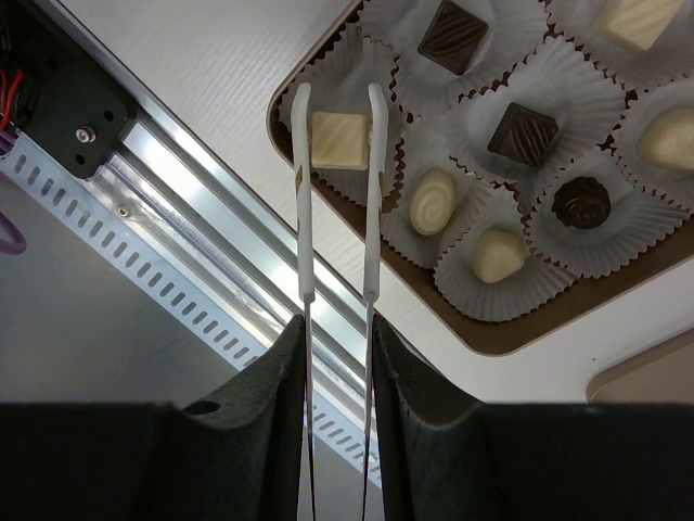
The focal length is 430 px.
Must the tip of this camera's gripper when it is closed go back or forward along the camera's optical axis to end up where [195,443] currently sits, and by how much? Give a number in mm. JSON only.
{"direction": "back", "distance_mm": 107}

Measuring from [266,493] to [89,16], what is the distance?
285mm

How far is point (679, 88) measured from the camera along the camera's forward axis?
193 millimetres

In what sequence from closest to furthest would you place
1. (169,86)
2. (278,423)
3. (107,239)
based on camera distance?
1. (278,423)
2. (169,86)
3. (107,239)

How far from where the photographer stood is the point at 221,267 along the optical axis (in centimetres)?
30.8

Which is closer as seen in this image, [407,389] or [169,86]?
[407,389]

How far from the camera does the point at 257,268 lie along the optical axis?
30.5 centimetres

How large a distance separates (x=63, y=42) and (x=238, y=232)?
0.15 metres

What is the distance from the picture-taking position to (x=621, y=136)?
203mm

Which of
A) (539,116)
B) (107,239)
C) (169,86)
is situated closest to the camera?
(539,116)

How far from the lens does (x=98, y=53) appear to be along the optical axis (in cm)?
25.1

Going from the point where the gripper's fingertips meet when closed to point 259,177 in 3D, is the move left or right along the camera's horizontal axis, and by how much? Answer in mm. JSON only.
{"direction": "left", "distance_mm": 53}

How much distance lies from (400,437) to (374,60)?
190 millimetres

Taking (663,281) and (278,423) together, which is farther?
(663,281)

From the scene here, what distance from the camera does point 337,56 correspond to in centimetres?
20.7

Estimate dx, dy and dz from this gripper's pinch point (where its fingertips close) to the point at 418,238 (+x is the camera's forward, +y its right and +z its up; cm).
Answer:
(10.6, 4.6, 3.5)

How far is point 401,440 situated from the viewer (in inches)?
2.67

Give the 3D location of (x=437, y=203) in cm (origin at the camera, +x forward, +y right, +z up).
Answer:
(24.3, 5.3, 3.3)

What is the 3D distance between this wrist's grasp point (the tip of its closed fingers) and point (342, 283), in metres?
0.15

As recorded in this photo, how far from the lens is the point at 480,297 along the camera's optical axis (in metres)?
0.26

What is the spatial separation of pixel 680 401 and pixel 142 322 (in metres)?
0.41

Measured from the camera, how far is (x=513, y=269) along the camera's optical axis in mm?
253

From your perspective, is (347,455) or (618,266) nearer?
(618,266)

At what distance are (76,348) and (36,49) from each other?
9.76 inches

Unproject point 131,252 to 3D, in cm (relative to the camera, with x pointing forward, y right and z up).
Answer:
(31.4, -15.9, 0.7)

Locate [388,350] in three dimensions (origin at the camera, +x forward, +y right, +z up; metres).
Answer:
(0.108, 0.011, -0.022)

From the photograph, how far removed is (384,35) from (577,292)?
0.17 metres
